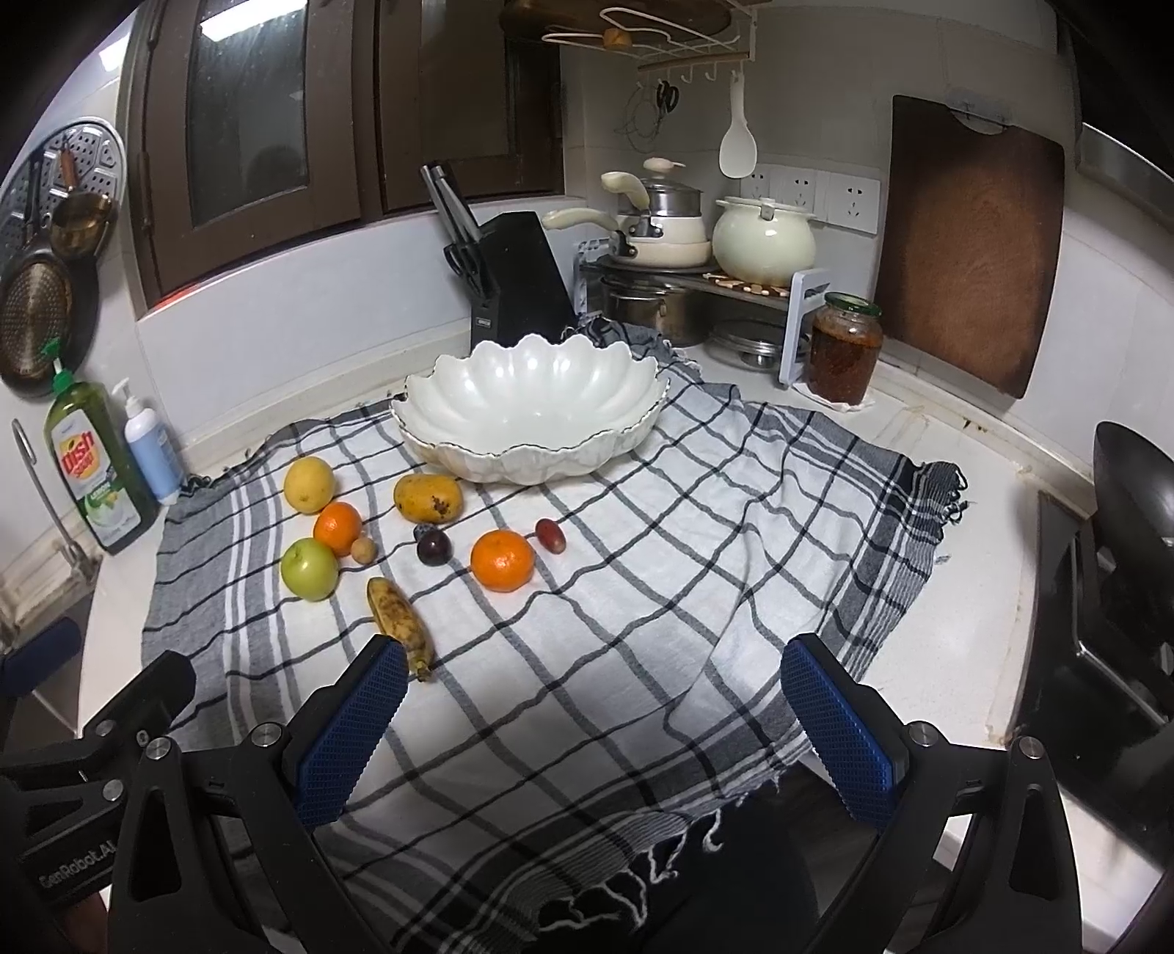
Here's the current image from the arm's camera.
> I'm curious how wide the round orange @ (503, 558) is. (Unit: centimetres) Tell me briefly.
Probably around 4.6 cm.
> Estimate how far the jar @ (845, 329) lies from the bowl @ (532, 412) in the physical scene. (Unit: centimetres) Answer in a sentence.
I'd say 42.1 cm.
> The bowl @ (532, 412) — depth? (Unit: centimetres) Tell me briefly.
53.0 cm or so.
